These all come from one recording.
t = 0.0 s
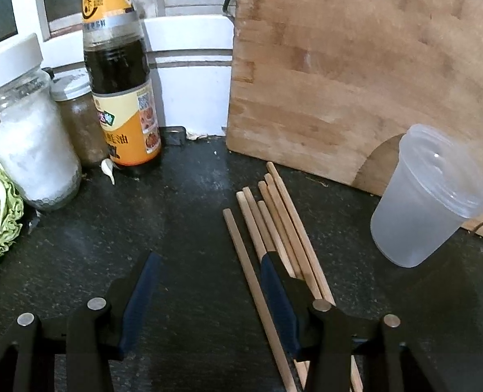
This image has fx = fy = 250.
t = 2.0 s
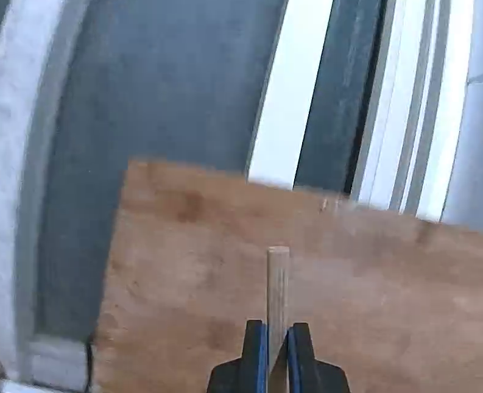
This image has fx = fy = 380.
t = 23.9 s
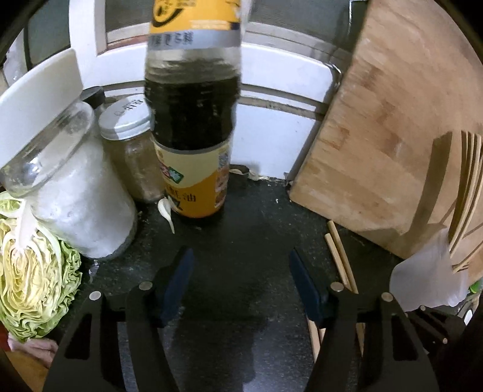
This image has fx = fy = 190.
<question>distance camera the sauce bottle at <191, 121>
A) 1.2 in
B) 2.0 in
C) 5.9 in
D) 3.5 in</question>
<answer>D</answer>
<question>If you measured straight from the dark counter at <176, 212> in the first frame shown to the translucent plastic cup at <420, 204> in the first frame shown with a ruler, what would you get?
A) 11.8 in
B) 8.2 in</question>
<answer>B</answer>
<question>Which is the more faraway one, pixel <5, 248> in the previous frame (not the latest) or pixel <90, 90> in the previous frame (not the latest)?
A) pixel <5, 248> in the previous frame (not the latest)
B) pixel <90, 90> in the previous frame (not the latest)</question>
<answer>B</answer>
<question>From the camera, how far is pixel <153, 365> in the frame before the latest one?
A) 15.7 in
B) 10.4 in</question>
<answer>B</answer>
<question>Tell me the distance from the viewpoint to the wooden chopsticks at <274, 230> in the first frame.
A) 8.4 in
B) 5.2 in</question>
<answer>A</answer>
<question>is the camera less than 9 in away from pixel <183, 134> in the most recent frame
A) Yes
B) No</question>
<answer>A</answer>
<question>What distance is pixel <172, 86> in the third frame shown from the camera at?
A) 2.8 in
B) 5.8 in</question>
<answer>A</answer>
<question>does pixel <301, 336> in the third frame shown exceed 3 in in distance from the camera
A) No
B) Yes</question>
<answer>B</answer>
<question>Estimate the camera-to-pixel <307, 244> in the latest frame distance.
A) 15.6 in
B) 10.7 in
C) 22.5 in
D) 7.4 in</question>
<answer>D</answer>
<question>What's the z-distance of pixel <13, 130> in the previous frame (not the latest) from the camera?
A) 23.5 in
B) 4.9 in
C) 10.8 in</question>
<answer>C</answer>
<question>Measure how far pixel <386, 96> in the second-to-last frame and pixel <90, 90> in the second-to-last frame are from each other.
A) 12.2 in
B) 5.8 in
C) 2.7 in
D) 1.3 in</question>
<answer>A</answer>
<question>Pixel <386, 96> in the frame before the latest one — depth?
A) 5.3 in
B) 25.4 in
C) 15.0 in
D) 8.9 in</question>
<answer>C</answer>
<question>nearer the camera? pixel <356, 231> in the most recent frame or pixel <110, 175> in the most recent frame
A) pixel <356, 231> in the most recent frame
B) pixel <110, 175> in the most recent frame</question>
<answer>B</answer>
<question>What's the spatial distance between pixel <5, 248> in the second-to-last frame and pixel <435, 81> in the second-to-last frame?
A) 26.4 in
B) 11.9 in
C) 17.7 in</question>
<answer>C</answer>
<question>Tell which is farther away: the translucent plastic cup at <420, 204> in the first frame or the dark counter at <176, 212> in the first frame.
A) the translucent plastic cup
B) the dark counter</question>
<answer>B</answer>
